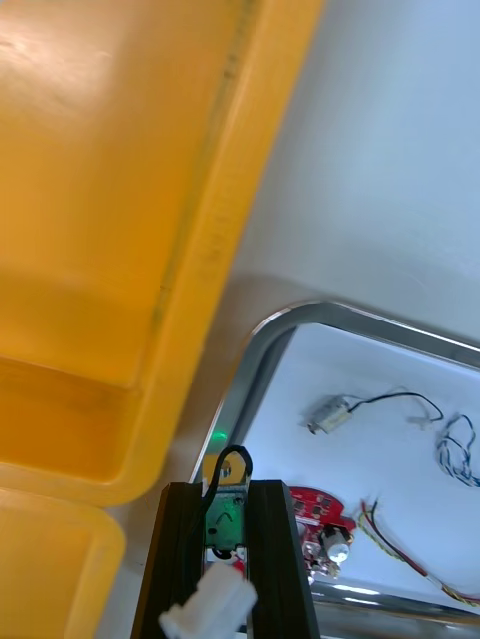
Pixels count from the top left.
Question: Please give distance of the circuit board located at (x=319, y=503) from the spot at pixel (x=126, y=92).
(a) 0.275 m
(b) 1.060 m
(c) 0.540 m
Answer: a

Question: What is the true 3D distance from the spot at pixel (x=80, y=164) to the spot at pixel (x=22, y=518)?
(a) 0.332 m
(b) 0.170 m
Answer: b

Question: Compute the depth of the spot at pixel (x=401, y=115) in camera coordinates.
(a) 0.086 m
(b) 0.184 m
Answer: b

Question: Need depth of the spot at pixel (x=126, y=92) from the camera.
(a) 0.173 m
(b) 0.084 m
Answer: a

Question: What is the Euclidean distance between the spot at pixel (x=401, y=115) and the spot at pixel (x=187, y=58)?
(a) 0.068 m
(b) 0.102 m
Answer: b

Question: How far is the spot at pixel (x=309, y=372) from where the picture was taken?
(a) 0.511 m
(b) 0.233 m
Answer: b

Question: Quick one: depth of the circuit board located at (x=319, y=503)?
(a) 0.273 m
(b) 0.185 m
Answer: a

